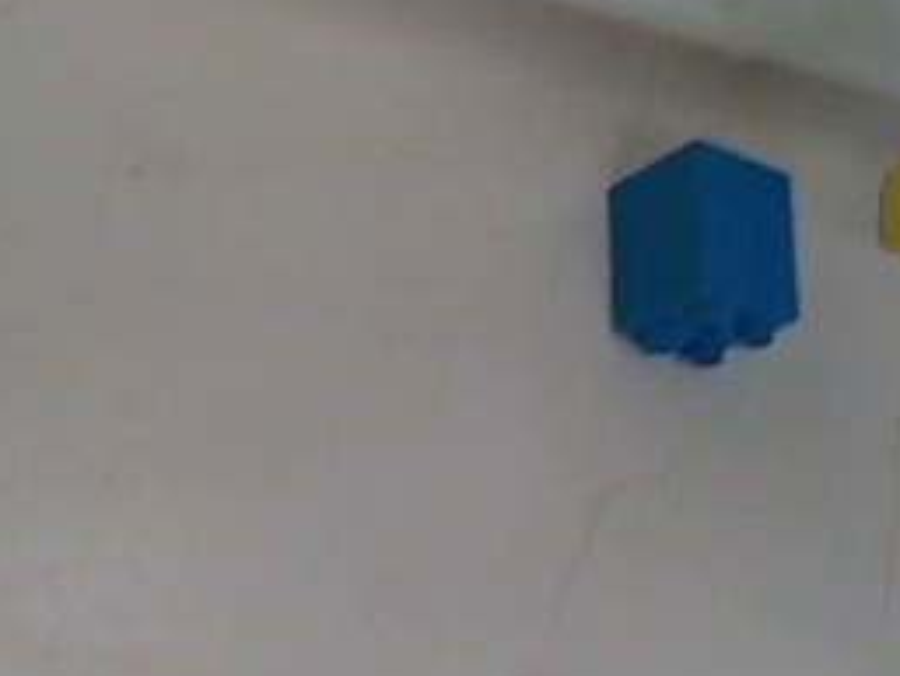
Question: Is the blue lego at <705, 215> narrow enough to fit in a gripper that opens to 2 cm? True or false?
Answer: False

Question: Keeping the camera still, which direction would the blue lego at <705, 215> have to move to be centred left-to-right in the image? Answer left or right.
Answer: Left

